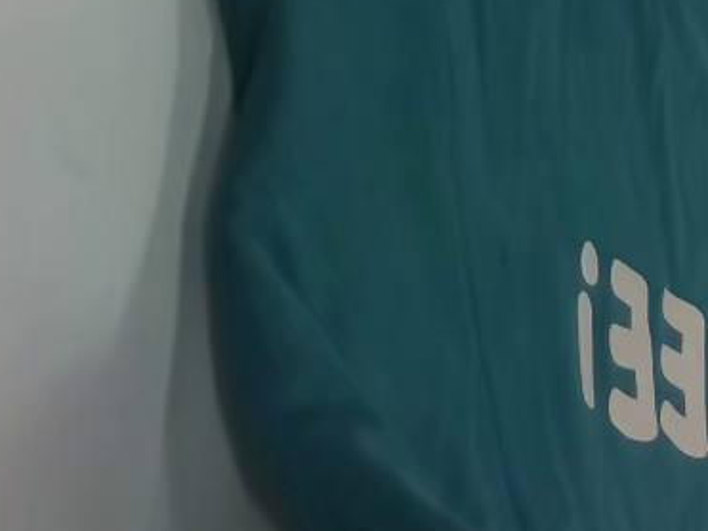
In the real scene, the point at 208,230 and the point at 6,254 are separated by 47mm, point to point.
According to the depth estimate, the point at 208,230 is 221mm from the camera.
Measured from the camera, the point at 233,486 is 216mm away.
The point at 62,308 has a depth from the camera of 190mm.
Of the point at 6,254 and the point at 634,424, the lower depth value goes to the point at 6,254.
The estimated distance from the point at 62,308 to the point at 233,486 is 49mm.
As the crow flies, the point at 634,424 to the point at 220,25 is 192mm.
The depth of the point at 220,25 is 233mm.
